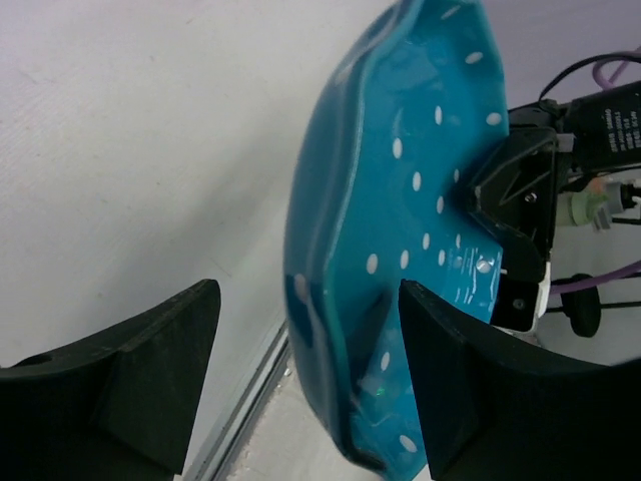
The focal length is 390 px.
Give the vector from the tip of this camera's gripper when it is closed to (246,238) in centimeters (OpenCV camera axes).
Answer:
(-7.5, -2.4, 26.8)

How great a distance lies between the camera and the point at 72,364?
0.071 m

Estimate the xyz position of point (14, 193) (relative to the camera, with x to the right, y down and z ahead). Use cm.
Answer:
(-22.6, -3.8, 28.4)

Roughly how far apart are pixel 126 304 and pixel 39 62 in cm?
20.1

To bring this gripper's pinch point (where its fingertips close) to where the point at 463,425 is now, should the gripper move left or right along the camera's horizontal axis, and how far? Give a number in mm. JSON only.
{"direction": "right", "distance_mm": 36}

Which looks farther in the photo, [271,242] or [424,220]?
[271,242]

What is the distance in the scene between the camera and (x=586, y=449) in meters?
0.050

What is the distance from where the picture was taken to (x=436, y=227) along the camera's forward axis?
0.195 m

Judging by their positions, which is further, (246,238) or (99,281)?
(246,238)

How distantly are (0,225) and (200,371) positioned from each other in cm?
24.6

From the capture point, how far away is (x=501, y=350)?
0.262ft

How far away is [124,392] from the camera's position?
0.081 metres

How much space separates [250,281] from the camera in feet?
1.370

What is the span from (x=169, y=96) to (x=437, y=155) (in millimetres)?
289

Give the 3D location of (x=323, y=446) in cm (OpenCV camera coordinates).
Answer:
(0.0, 23.9, 46.4)

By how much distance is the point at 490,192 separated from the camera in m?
0.183

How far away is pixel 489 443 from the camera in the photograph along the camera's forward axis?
0.072m

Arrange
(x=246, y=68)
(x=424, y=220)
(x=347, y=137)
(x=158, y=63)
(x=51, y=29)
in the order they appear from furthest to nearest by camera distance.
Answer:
(x=246, y=68), (x=158, y=63), (x=51, y=29), (x=424, y=220), (x=347, y=137)

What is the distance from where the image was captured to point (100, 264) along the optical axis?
0.319 metres

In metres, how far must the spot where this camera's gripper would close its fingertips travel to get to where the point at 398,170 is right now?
0.066

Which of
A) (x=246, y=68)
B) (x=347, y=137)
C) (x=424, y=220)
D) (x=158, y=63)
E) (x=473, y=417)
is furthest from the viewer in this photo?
(x=246, y=68)

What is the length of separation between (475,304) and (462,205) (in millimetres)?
58

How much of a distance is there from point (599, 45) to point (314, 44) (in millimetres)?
486

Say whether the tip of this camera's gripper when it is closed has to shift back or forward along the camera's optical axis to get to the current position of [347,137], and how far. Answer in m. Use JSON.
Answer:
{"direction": "back", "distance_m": 0.047}

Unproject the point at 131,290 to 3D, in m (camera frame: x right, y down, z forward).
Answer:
(-0.164, 0.038, 0.334)

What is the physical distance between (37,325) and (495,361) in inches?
12.91

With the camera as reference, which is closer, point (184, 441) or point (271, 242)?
point (184, 441)
